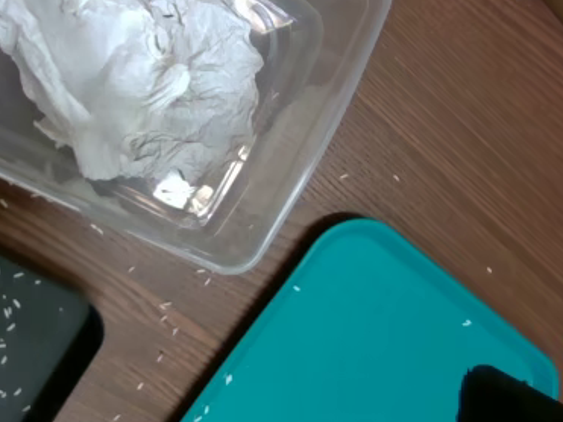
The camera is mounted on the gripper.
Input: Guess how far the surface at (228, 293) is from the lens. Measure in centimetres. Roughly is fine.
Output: Roughly 37 cm from the viewpoint.
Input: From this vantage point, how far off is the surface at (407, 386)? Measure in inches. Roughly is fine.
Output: Depth: 17 in.
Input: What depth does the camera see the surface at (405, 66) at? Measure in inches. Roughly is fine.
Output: It's about 16 in away.
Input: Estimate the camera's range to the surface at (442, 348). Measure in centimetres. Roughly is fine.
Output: Maybe 45 cm.
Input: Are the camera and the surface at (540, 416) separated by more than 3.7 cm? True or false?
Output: true
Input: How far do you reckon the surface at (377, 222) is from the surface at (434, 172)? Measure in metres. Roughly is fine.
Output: About 0.07 m.
